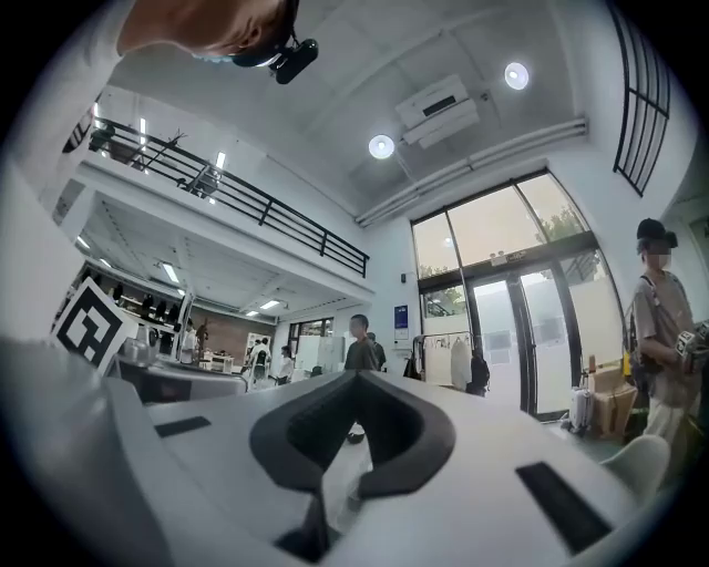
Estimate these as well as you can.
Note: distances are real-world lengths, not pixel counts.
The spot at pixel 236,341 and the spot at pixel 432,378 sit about 6.68 meters from each other.
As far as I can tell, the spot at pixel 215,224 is 1.83 meters from the camera.
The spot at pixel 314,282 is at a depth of 2.91 meters.
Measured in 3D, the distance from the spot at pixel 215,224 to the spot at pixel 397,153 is 3.80 meters.
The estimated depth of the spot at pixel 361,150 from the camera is 3.40 meters.
